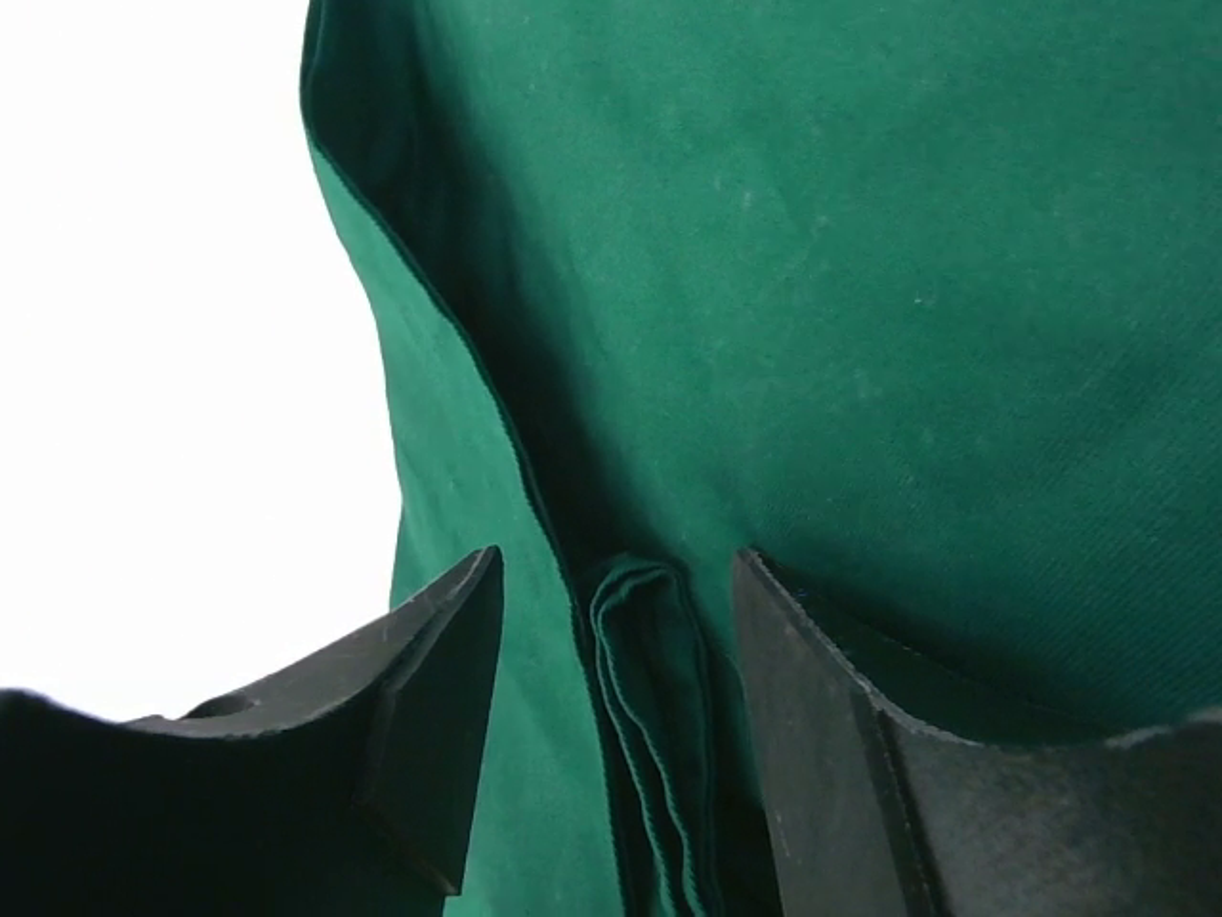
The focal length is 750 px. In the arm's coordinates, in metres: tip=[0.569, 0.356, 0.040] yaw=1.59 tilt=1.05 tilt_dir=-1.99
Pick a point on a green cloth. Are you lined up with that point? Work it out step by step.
Green cloth: at (833, 285)
Going straight down, the gripper lands at: (707, 529)
Gap right in the picture: about 0.021 m
Gap up in the picture: about 0.057 m
Picture right, in the arm's axes = (cos(yaw), sin(yaw)) = (cos(1.59), sin(1.59)) = (-0.019, 1.000)
Picture up, in the arm's axes = (-sin(yaw), cos(yaw)) = (-1.000, -0.019)
Move = gap right * picture right + gap up * picture up = 0.021 * (-0.019, 1.000) + 0.057 * (-1.000, -0.019) = (-0.057, 0.020) m
Goal = tip + move = (0.569, 0.356) + (-0.057, 0.020) = (0.512, 0.376) m
Length of the move = sqrt((-0.057)^2 + 0.020^2) = 0.060 m
Lined up (within 0.02 m)? 0.060 >= 0.02, so no
